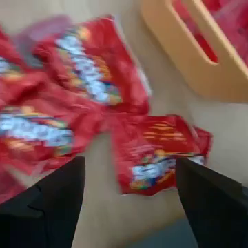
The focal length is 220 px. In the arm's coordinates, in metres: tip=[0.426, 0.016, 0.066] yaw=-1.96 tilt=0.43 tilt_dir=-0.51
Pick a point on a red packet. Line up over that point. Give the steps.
Red packet: at (161, 158)
Spot straight below the gripper: (120, 155)
Error right in the image ≈ 0.029 m
Error up in the image ≈ -0.002 m
Image right, in the arm's axes = (cos(yaw), sin(yaw)) = (cos(-1.96), sin(-1.96)) = (-0.379, -0.925)
Image up, in the arm's axes = (-sin(yaw), cos(yaw)) = (0.925, -0.379)
Move = error right · image right + error up · image up = 0.029 · (-0.379, -0.925) + (-0.002) · (0.925, -0.379) = (-0.013, -0.026) m
New position = tip + move = (0.426, 0.016) + (-0.013, -0.026) = (0.413, -0.010) m
Length of the move = √((-0.013)² + (-0.026)²) = 0.029 m
Lined up to begin with (within 0.02 m)? 0.029 ≥ 0.02, so no
